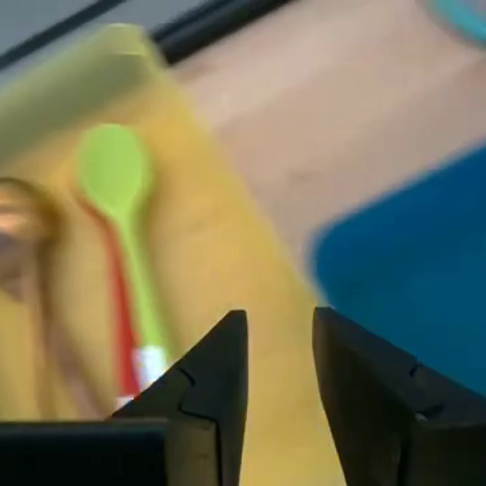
teleop check: sideways distance from claw to the green spoon seen at [120, 203]?
Left: 8 cm.

How far is the green spoon seen at [120, 203] from where the picture was taken?
27 cm.

How far ahead of the fingertips is the red handle seen at [124, 331], measured along the gripper's pointing direction?
13 cm.

What distance is the wooden spoon seen at [3, 235] from the robot's fingertips?
22 cm.

how do i move the hand so it points straight at the red handle seen at [124, 331], left/right and up/down
Left: 8 cm, down: 8 cm.

